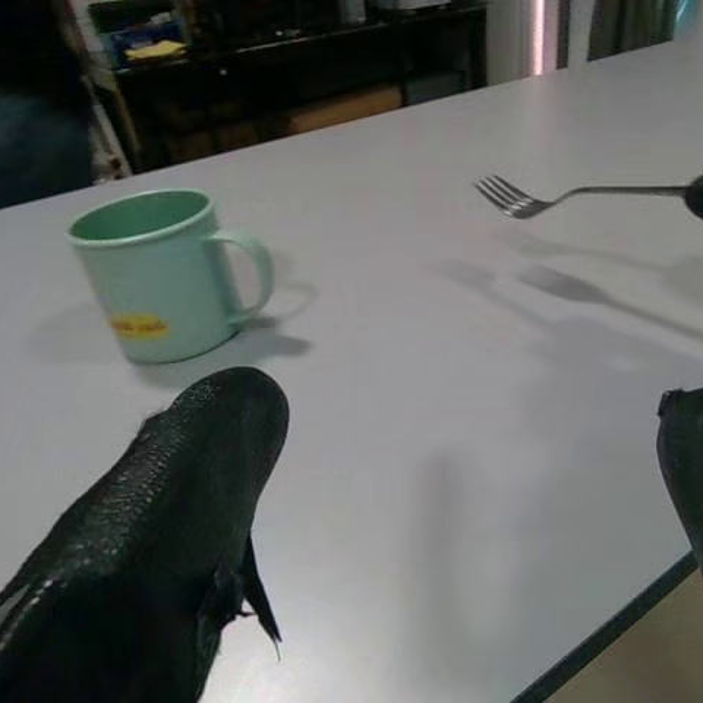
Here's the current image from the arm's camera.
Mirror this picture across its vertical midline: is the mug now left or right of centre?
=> right
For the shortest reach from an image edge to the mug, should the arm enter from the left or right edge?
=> left
